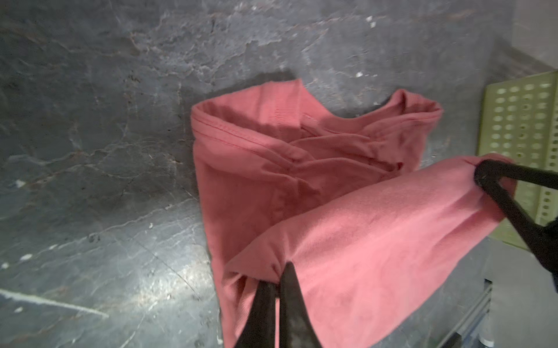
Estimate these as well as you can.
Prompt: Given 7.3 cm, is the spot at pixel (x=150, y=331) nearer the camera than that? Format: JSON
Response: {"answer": false}

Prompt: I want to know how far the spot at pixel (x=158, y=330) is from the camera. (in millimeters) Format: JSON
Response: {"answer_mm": 126}

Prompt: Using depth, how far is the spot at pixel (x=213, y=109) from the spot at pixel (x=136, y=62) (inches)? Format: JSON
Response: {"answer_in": 1.8}

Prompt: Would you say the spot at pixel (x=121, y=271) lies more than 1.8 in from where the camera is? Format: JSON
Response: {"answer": true}

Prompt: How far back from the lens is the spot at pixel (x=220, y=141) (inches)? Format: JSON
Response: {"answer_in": 4.9}

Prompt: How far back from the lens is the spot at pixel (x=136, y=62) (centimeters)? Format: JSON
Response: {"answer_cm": 10.9}

